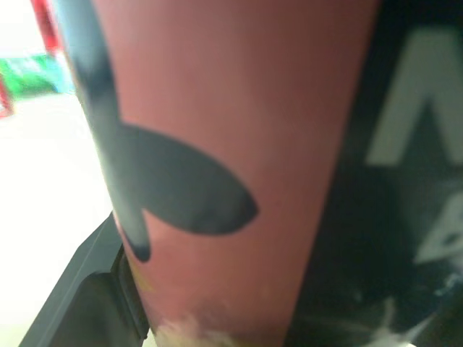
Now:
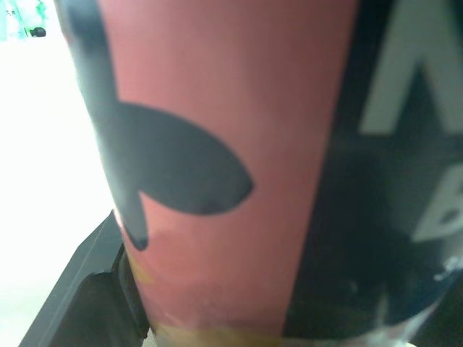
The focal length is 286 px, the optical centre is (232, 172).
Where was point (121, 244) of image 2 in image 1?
on the gripper
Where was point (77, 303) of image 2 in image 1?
on the gripper
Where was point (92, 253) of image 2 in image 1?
on the gripper
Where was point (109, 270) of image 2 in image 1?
on the gripper
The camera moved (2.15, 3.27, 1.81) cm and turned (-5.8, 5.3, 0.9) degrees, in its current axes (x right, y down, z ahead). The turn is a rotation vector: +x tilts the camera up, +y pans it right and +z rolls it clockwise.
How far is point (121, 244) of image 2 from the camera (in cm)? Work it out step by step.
In image 1: it moves with the camera, so can't triangulate
Estimated depth ≈ 6.3 cm
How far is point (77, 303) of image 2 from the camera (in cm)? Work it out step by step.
In image 1: it moves with the camera, so can't triangulate
Estimated depth ≈ 5.5 cm
